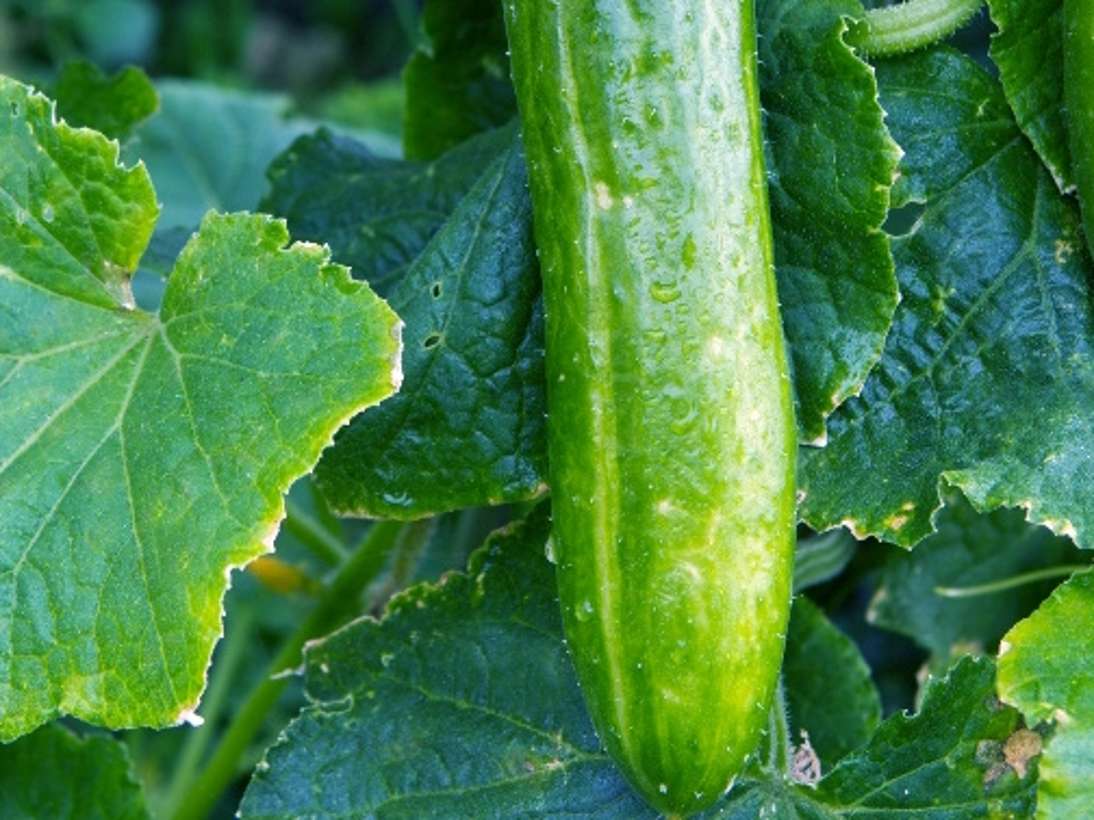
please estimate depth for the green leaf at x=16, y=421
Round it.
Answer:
About 0.57m.
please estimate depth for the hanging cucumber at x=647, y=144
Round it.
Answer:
About 0.53m.
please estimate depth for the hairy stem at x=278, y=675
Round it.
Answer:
About 0.64m.
